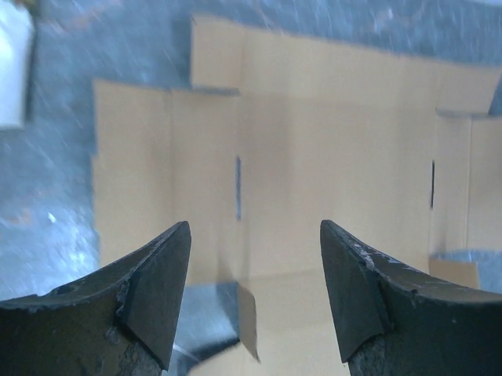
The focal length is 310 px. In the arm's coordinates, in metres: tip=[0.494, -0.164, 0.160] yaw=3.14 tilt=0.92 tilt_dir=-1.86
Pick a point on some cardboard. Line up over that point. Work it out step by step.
Cardboard: pixel (330, 131)
Going straight down, the gripper lands at: (198, 206)
Offset right in the picture ≈ 0.141 m
Offset up in the picture ≈ 0.076 m
Picture right, in the arm's axes = (cos(yaw), sin(yaw)) = (cos(3.14), sin(3.14)) = (-1.000, 0.002)
Picture up, in the arm's axes = (-sin(yaw), cos(yaw)) = (-0.002, -1.000)
Move = offset right · picture right + offset up · picture up = 0.141 · (-1.000, 0.002) + 0.076 · (-0.002, -1.000) = (-0.141, -0.076) m
Goal = tip + move = (0.494, -0.164) + (-0.141, -0.076) = (0.353, -0.240) m
Distance to move = √((-0.141)² + (-0.076)²) = 0.160 m
Already lined up (within 0.02 m)? 0.160 ≥ 0.02, so no
